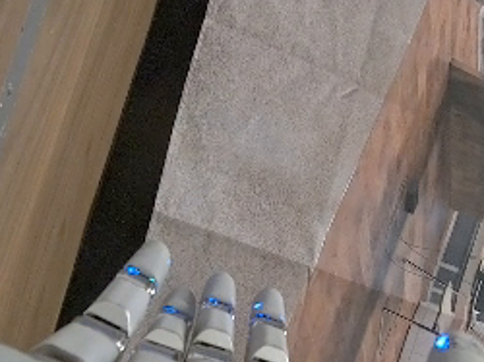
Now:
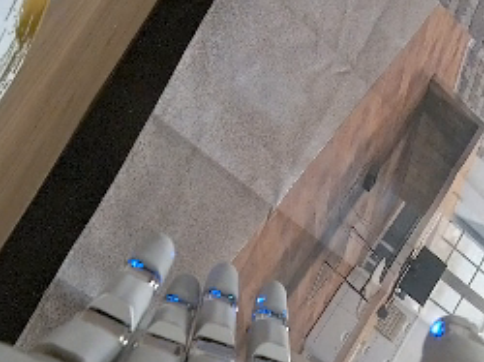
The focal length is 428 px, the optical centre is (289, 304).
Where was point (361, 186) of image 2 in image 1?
[403, 211]
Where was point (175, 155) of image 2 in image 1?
[189, 248]
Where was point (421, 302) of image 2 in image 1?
out of view
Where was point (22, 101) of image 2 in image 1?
[2, 261]
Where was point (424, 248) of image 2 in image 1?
out of view
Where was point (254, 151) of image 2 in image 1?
[275, 213]
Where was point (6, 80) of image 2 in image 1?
out of view
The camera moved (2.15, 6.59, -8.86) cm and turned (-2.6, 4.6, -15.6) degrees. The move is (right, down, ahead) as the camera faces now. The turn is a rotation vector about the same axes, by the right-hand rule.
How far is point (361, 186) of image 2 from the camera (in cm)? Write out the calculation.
Match in image 1: (403, 211)
Lens distortion: small, but non-square pixels can throw off triangulation
Depth ≈ 64.5 cm
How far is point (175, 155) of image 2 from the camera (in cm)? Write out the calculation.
Match in image 1: (189, 248)
Lens distortion: small, but non-square pixels can throw off triangulation
Depth ≈ 56.2 cm
